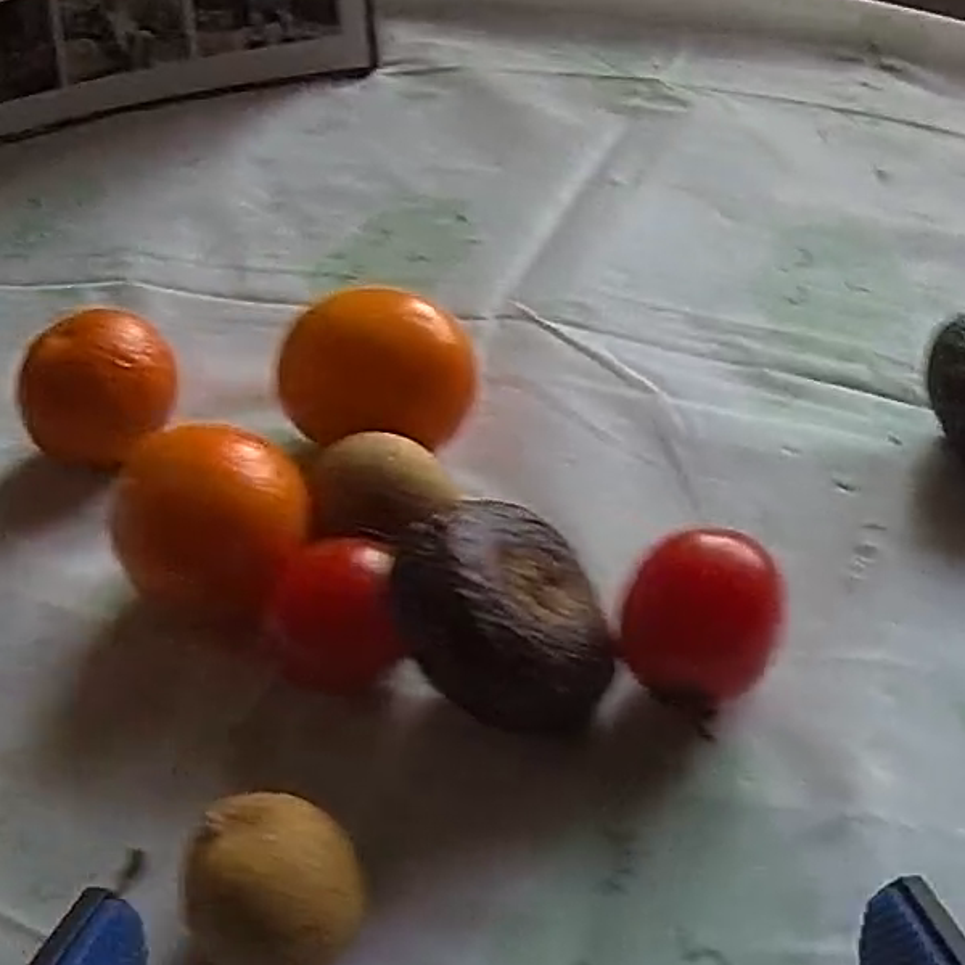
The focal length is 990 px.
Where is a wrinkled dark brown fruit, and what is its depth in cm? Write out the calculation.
Location: (505, 616)
Opposite edges: (447, 510), (560, 736)
Size in the image = √((560 − 447)² + (736 − 510)²) = 253 px
Physical size ≈ 4.0 cm
Distance = focal length × physical size ÷ size in the image = 990 × 4.0 ÷ 253 = 15.7 cm
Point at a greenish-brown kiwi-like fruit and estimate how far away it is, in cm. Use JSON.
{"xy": [377, 480], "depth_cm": 17.9}
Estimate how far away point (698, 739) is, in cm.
16.1
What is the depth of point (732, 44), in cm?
38.7
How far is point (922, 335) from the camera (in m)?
0.24
